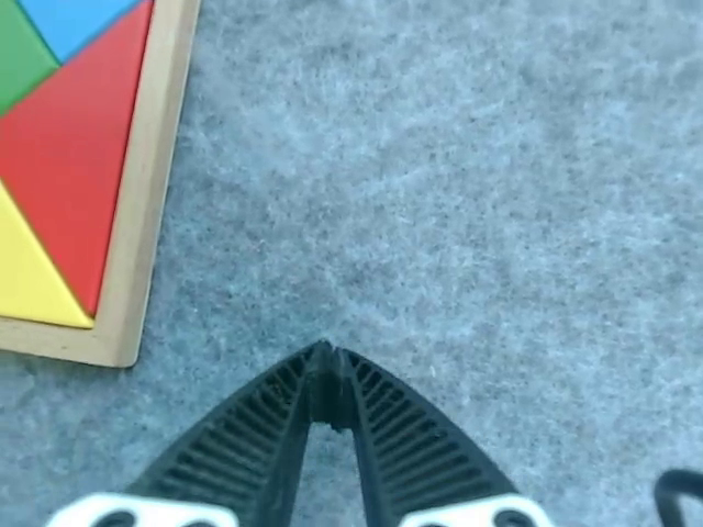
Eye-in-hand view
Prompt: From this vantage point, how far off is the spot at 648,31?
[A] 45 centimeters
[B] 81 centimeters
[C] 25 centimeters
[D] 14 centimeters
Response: D

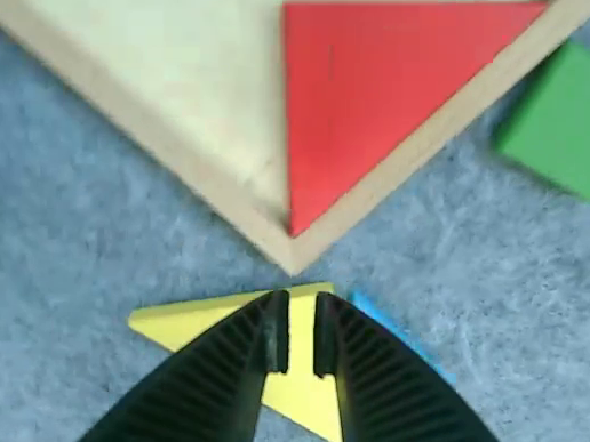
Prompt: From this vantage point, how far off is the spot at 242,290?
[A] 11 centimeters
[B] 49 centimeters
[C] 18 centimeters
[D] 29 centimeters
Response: C

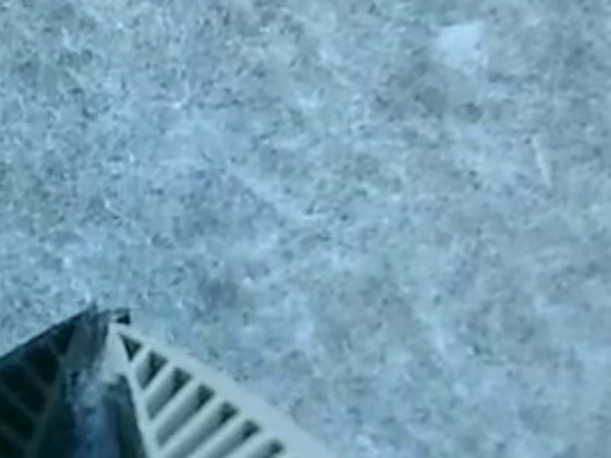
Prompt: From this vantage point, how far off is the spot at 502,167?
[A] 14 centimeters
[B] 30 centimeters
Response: A

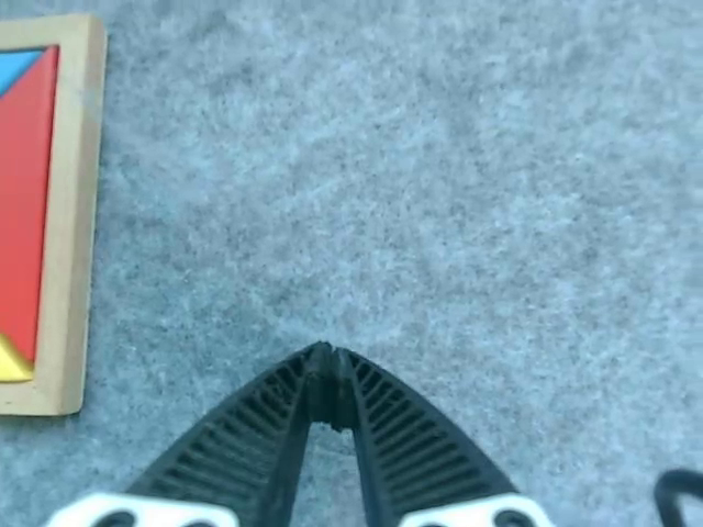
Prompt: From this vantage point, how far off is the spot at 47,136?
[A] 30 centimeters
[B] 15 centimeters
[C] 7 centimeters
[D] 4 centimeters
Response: B

